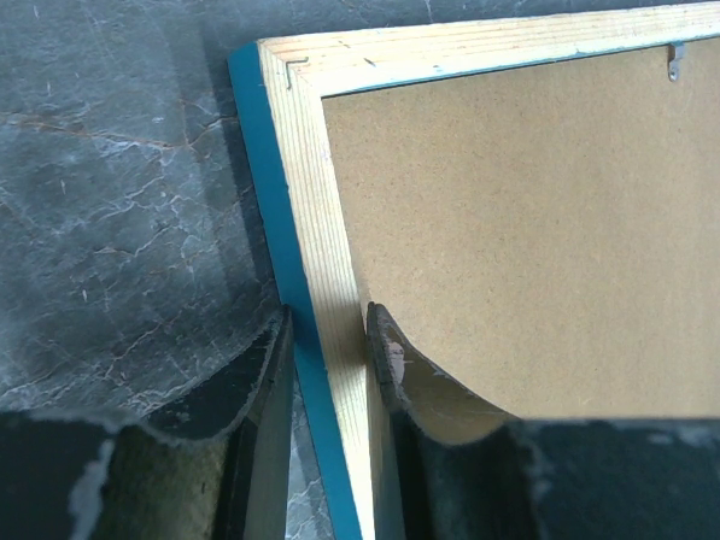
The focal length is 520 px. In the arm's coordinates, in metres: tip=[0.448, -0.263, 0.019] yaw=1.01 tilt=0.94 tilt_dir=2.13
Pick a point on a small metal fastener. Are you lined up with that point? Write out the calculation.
Small metal fastener: pixel (678, 51)
Going straight down, the gripper lands at: (329, 317)
Gap right in the image ≈ 0.181 m
Gap up in the image ≈ 0.102 m
Image right, in the arm's axes = (cos(yaw), sin(yaw)) = (cos(1.01), sin(1.01)) = (0.532, 0.847)
Image up, in the arm's axes = (-sin(yaw), cos(yaw)) = (-0.847, 0.532)
Move = gap right · image right + gap up · image up = 0.181 · (0.532, 0.847) + 0.102 · (-0.847, 0.532) = (0.010, 0.208) m
Goal = tip + move = (0.448, -0.263) + (0.010, 0.208) = (0.458, -0.055) m
Distance to move = √(0.010² + 0.208²) = 0.208 m
Lined up (within 0.02 m)? 0.208 ≥ 0.02, so no
